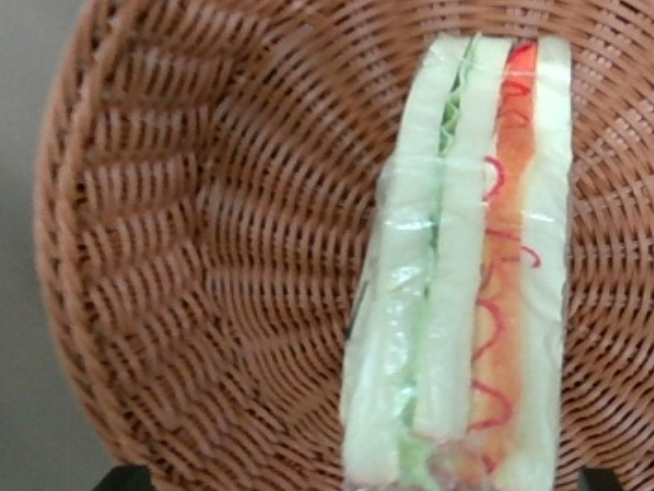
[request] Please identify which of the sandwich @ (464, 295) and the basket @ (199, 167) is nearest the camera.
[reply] the sandwich
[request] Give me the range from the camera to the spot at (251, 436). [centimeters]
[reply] 29.5 cm
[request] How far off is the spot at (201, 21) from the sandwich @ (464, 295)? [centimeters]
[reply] 13.4 cm
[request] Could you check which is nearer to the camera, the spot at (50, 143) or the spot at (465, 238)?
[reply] the spot at (465, 238)
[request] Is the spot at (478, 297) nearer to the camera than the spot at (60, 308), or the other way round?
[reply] the spot at (478, 297)
